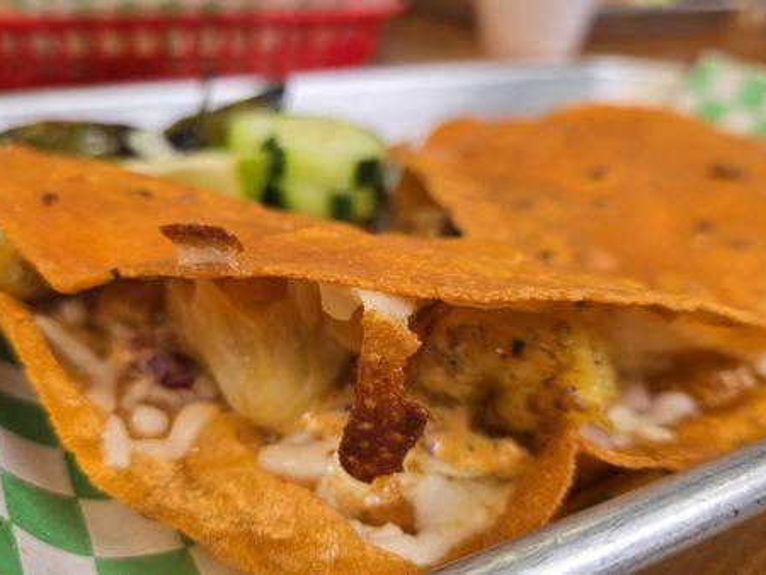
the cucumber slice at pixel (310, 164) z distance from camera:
348 millimeters
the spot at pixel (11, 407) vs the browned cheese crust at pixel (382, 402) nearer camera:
the browned cheese crust at pixel (382, 402)
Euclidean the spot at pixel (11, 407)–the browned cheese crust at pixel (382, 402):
86 millimeters
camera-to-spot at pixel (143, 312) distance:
270 millimeters
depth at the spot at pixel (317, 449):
243 millimeters
